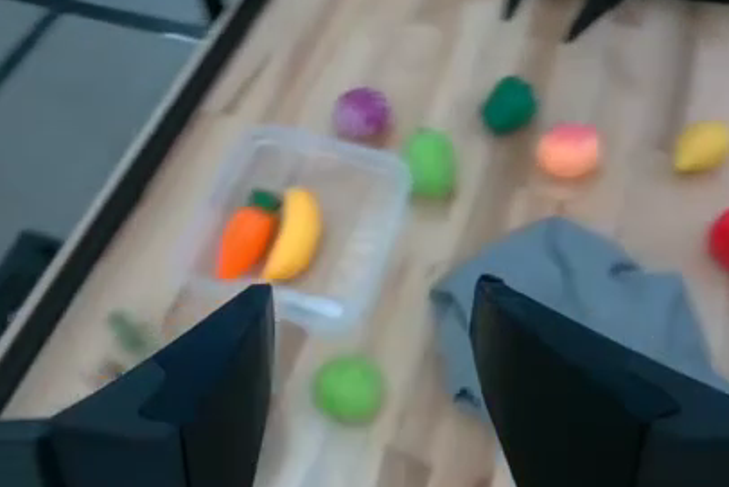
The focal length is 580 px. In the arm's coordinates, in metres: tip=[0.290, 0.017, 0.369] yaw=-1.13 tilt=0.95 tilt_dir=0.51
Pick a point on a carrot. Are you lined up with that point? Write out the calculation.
Carrot: at (250, 227)
Going straight down, the gripper lands: below the image
Gap right in the image ≈ -0.101 m
Gap up in the image ≈ 0.233 m
Image right, in the arm's axes = (cos(yaw), sin(yaw)) = (cos(-1.13), sin(-1.13)) = (0.427, -0.904)
Image up, in the arm's axes = (-sin(yaw), cos(yaw)) = (0.904, 0.427)
Move = gap right × image right + gap up × image up = -0.101 × (0.427, -0.904) + 0.233 × (0.904, 0.427) = (0.168, 0.191) m
New position = tip + move = (0.290, 0.017) + (0.168, 0.191) = (0.458, 0.208) m
Length of the move = √(0.168² + 0.191²) = 0.254 m
Lined up (within 0.02 m)? 0.254 ≥ 0.02, so no
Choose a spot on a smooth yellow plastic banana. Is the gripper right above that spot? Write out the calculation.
Smooth yellow plastic banana: at (298, 234)
Going straight down, the gripper lands: below the image
Gap right in the image ≈ -0.058 m
Gap up in the image ≈ 0.225 m
Image right, in the arm's axes = (cos(yaw), sin(yaw)) = (cos(-1.13), sin(-1.13)) = (0.427, -0.904)
Image up, in the arm's axes = (-sin(yaw), cos(yaw)) = (0.904, 0.427)
Move = gap right × image right + gap up × image up = -0.058 × (0.427, -0.904) + 0.225 × (0.904, 0.427) = (0.179, 0.149) m
New position = tip + move = (0.290, 0.017) + (0.179, 0.149) = (0.469, 0.166) m
Length of the move = √(0.179² + 0.149²) = 0.233 m
Lined up (within 0.02 m)? 0.233 ≥ 0.02, so no
